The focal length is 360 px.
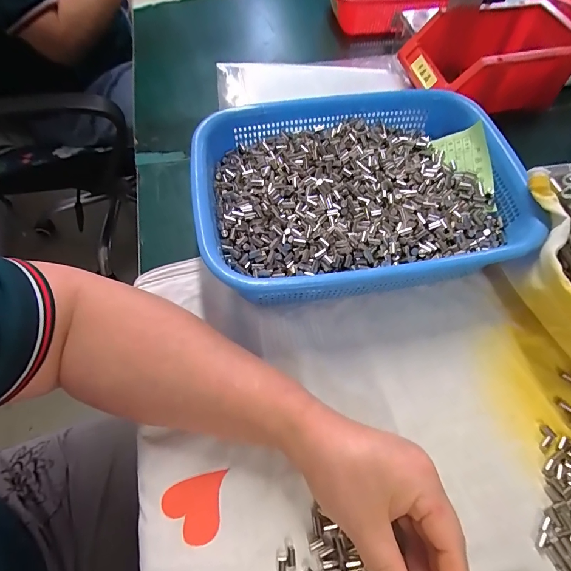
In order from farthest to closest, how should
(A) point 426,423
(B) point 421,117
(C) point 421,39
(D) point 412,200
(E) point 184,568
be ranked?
(C) point 421,39
(B) point 421,117
(D) point 412,200
(A) point 426,423
(E) point 184,568

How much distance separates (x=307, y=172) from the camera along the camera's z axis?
0.34m

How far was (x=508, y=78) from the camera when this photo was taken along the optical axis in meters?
0.40

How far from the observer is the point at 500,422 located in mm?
285

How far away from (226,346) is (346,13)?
537 millimetres

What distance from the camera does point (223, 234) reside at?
0.32 m

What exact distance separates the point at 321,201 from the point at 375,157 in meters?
0.08

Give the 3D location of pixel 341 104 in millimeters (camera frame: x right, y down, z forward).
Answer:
(57, -185, 369)

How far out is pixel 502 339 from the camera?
0.32m

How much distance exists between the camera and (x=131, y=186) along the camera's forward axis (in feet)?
4.07

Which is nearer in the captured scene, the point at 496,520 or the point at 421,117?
the point at 496,520

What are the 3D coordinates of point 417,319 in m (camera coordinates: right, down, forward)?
(0.115, 0.030, 0.317)

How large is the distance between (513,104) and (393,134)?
0.578 ft

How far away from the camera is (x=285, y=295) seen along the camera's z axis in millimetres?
302

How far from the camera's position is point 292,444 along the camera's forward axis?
226 mm

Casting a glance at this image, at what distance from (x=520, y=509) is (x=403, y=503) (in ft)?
0.40

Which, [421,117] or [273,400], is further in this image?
[421,117]

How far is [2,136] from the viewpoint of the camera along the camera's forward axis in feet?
2.78

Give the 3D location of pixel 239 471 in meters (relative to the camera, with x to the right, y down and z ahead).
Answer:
(-0.034, 0.135, 0.264)

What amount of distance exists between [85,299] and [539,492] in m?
0.35

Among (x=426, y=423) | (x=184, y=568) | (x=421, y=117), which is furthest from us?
(x=421, y=117)

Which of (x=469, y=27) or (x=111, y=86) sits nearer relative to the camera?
(x=469, y=27)

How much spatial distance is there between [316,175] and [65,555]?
44.7 centimetres
